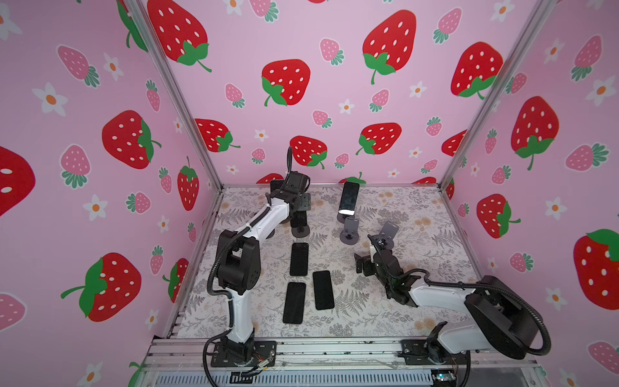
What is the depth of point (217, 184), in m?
1.232
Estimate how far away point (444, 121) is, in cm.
100.5
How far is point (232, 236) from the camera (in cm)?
53.2
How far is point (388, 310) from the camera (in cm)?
84.4
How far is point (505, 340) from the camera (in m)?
0.433
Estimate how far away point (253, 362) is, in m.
0.731
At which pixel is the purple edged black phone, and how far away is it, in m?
(295, 302), 0.863 m
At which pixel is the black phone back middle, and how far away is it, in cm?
(276, 184), 100.6 cm
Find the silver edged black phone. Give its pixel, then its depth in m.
(324, 298), 0.875 m
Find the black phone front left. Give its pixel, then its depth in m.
(299, 253), 0.982 m
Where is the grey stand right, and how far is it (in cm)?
(389, 230), 95.1 cm
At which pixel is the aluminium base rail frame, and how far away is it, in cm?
(175, 362), 74.1 cm
